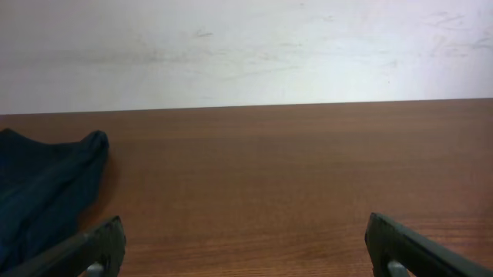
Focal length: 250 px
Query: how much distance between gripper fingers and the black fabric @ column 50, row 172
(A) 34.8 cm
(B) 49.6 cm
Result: (A) 34.8 cm
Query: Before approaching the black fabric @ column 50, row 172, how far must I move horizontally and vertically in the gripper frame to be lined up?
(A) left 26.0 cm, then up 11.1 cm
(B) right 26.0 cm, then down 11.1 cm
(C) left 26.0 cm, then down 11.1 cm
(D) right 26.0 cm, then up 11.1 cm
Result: (C) left 26.0 cm, then down 11.1 cm
